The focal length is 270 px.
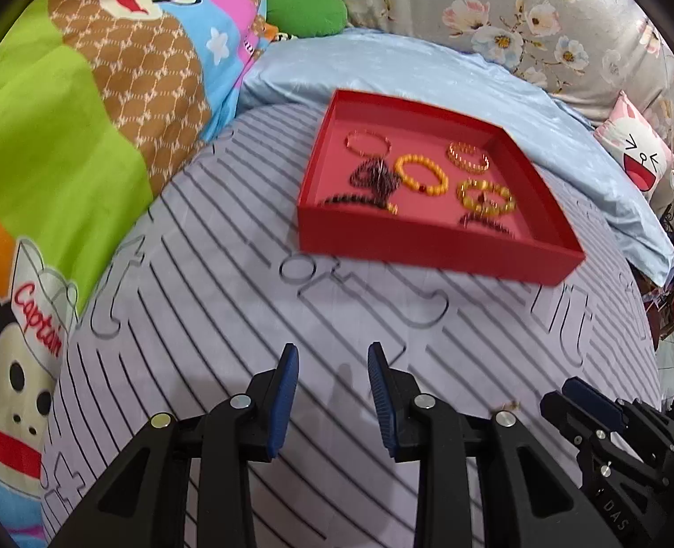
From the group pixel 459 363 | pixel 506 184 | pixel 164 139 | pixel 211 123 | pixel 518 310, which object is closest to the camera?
pixel 459 363

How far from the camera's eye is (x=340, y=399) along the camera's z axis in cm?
14.6

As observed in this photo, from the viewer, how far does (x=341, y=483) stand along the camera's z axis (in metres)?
0.118

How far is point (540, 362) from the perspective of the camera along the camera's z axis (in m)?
0.162

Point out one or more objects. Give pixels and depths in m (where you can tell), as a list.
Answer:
- small gold ring [507,407]
- pale blue pillow [420,70]: 0.466 m
- gold chain bracelet [467,155]
- orange bead bracelet [420,174]
- floral cover [553,35]
- cartoon monkey quilt [66,167]

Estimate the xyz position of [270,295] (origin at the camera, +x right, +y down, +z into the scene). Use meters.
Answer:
(-0.044, 0.014, 0.178)

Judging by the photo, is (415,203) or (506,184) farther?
(506,184)

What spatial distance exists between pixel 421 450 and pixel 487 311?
0.151 m

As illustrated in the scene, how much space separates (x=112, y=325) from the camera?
149mm

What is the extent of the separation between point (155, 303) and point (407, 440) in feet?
0.598

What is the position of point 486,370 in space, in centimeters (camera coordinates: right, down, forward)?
(10.3, 6.5, 15.9)

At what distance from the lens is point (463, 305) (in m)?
0.185

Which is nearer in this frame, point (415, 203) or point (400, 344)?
point (400, 344)

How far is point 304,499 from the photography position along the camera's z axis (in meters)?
0.110

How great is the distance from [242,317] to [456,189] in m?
0.243

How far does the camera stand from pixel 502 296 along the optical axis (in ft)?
0.628

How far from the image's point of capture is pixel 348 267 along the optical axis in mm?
196

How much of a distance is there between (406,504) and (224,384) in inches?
5.10
